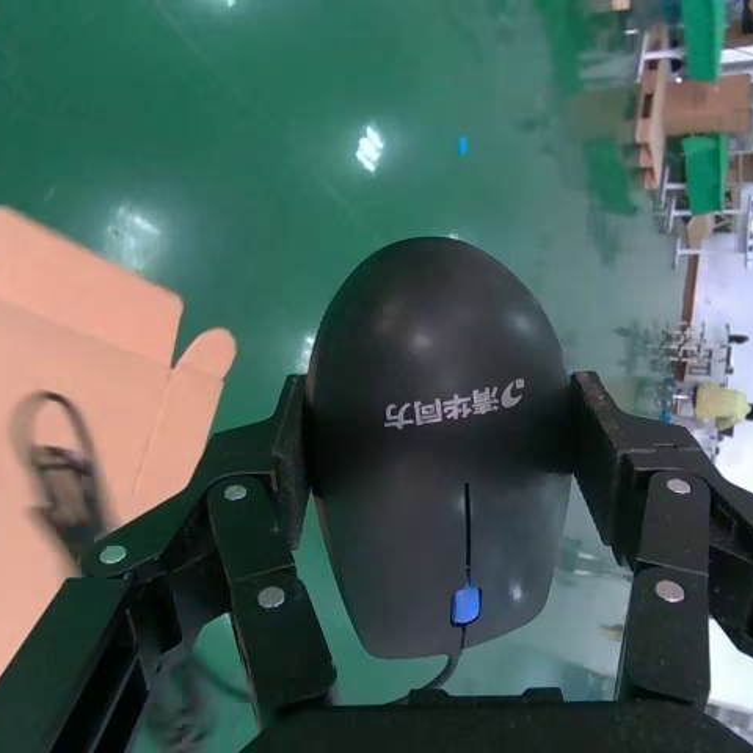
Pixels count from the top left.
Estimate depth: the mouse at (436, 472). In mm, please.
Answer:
134 mm
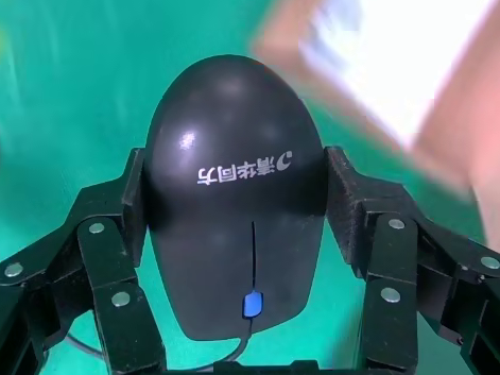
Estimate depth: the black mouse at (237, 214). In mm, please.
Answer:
135 mm
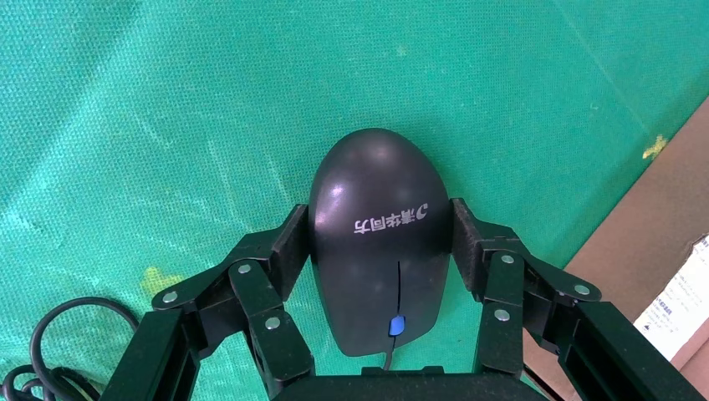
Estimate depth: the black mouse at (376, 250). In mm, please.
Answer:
134 mm
